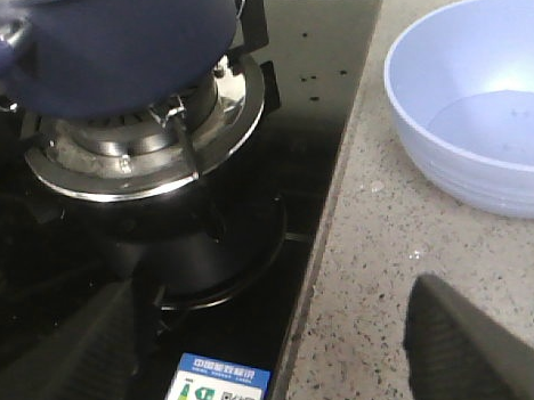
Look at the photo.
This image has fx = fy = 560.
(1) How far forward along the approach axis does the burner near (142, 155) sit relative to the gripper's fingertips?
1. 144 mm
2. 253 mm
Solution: 2
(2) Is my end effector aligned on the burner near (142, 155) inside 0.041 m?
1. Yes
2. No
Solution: 2
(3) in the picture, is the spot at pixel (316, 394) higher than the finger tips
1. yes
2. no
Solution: 2
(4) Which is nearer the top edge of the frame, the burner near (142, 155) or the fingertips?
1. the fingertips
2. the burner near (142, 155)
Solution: 2
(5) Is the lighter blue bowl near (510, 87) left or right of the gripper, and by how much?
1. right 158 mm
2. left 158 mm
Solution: 1
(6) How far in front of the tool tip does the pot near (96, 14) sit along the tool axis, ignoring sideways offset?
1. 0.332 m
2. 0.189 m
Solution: 2
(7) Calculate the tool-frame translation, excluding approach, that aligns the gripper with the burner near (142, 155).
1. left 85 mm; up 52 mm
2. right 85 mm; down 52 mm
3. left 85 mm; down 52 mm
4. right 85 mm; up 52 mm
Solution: 3
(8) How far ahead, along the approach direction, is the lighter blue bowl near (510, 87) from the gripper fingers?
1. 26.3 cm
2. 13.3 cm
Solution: 1
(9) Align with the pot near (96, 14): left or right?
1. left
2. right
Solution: 1
